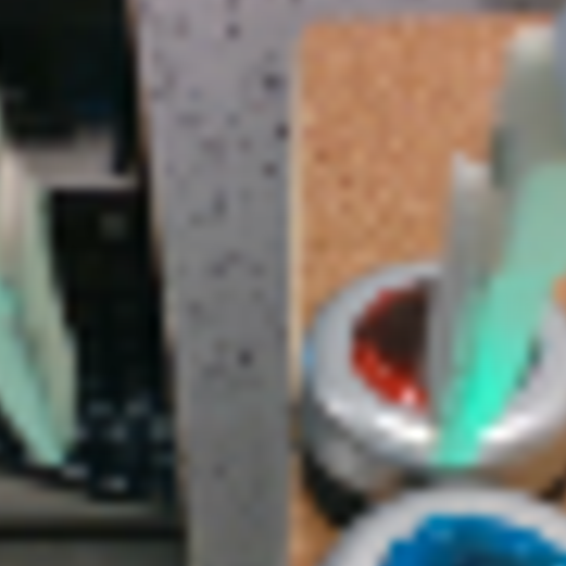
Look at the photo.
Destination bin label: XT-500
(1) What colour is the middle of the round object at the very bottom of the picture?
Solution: blue
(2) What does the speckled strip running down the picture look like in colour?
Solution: grey with dark specks
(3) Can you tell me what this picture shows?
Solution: A blurry close-up shows pale green-tinted gripper fingers near round silver-rimmed objects with red and blue centres, beside a grey speckled strip and a dark area on the left.
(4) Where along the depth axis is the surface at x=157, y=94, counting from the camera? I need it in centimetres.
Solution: 107.6 centimetres
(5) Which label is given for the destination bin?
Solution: XT-500
